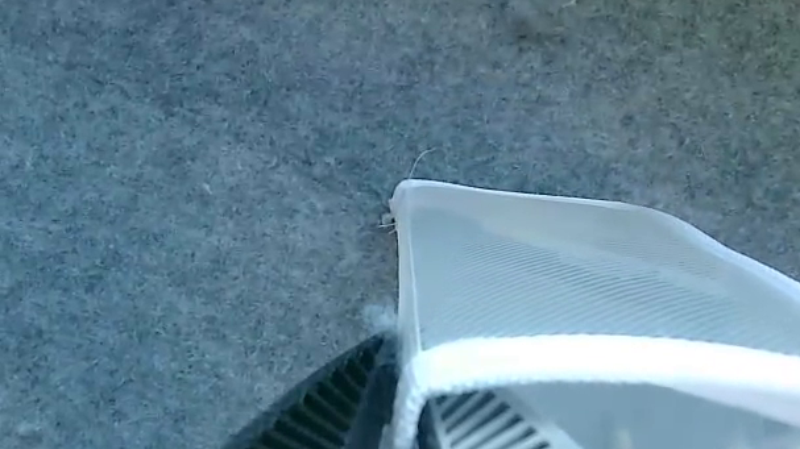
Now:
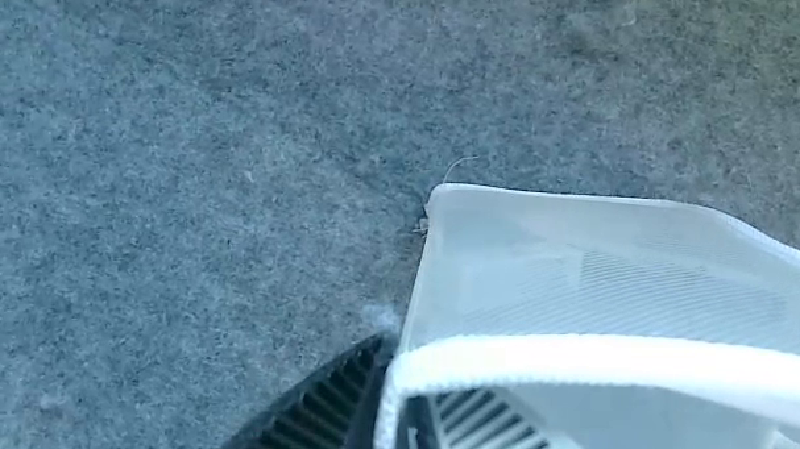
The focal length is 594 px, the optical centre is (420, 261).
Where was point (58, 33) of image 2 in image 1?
[7, 63]
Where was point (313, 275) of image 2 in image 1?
[278, 281]
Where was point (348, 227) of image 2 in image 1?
[310, 230]
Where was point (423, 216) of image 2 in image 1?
[385, 213]
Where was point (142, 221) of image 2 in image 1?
[106, 242]
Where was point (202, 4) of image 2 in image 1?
[147, 22]
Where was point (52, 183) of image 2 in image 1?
[13, 212]
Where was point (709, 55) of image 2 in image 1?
[654, 30]
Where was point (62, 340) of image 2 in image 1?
[36, 366]
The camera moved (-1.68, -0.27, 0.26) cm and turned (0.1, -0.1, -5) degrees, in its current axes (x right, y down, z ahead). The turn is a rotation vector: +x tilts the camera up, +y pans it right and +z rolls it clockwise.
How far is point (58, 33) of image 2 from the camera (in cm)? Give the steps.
In image 1: (7, 63)
Lens distortion: small
Without the rotation = (7, 63) rotated by (-0.1, 0.1, 5) degrees = (28, 29)
Disparity in x = 28 - 58 = -30 px
Pixels from centre = 28 - 420 = -392 px
Depth = (focal length * move right - pixels from centre * move ahead) / disparity = (594 * (-1.68) - (-392) * 0.26) / (-30) = (-997.92 - (-101.92)) / (-30) = -896 / (-30) = 29.9 cm
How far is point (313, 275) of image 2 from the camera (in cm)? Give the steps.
In image 1: (278, 281)
Lens distortion: small
Without the rotation = (278, 281) rotated by (-0.1, 0.1, 5) degrees = (278, 270)
Disparity in x = 278 - 313 = -35 px
Pixels from centre = 278 - 420 = -142 px
Depth = (focal length * move right - pixels from centre * move ahead) / disparity = (594 * (-1.68) - (-142) * 0.26) / (-35) = (-997.92 - (-36.92)) / (-35) = -961 / (-35) = 27.5 cm
